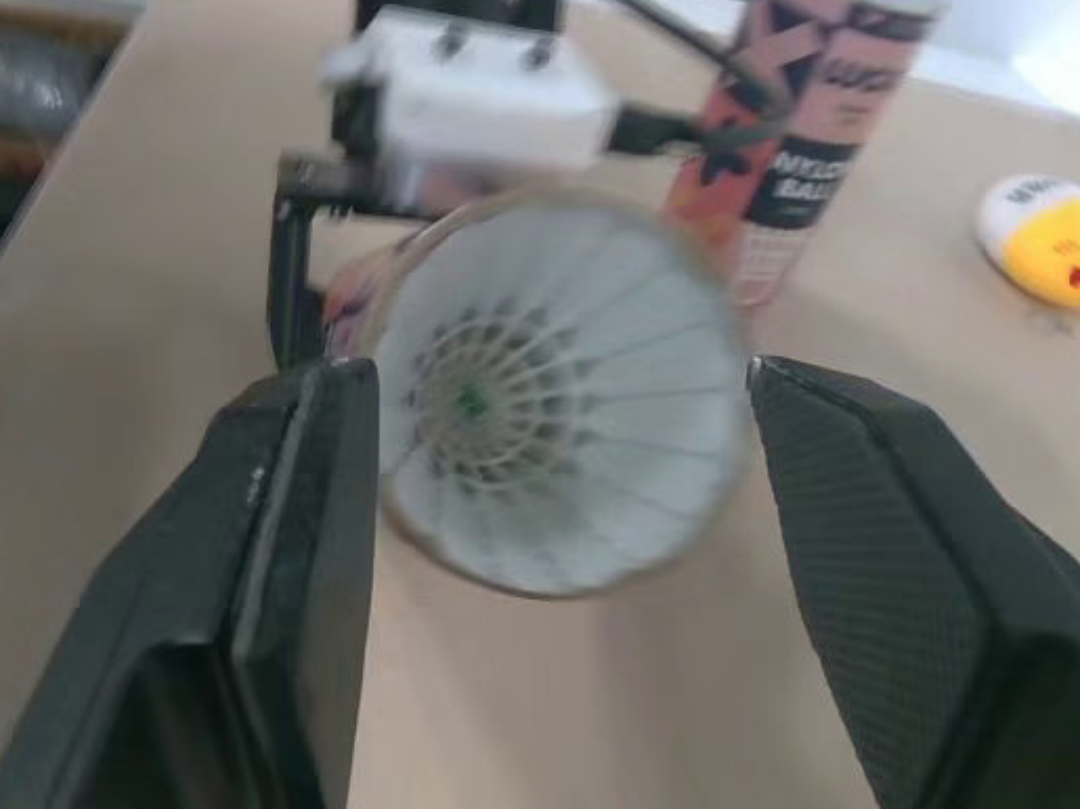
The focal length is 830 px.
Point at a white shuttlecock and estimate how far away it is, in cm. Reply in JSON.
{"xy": [554, 342], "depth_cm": 17.2}
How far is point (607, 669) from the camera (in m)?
0.231
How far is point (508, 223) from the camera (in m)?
0.153
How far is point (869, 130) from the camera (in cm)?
33.3
